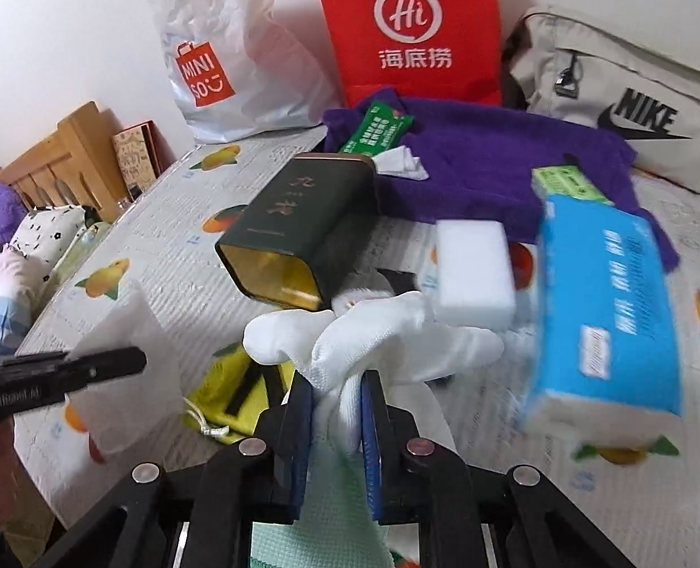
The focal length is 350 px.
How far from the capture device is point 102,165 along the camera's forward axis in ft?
2.42

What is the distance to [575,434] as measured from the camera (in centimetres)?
14.8

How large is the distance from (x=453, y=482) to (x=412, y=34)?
47.1 centimetres

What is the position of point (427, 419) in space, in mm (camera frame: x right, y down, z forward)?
(31, 54, 129)

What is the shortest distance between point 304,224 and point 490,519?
0.19 metres

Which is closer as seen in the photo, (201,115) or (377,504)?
(377,504)

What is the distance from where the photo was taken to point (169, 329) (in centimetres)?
26.2

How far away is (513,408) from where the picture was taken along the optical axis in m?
0.18

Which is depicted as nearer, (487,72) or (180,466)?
(180,466)

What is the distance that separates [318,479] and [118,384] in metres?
0.16

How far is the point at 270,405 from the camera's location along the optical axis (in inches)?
7.57

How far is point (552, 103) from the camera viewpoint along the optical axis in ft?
1.11

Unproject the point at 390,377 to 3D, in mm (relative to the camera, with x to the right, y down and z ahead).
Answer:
(16, 35, 127)

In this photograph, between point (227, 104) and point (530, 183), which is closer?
point (530, 183)

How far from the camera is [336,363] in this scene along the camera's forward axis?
11.1 cm

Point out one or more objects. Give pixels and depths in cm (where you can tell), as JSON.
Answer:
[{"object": "white sponge block", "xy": [473, 272], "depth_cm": 21.6}, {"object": "white glove", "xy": [375, 331], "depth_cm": 11.8}, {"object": "blue tissue pack", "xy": [606, 314], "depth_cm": 14.3}, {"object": "white plastic bag", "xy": [228, 32], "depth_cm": 33.5}, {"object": "pale green cuff", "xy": [324, 551], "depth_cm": 8.6}, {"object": "mesh sleeve", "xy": [121, 325]}]

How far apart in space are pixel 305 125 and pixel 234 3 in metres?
0.21

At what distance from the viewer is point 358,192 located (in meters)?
0.25
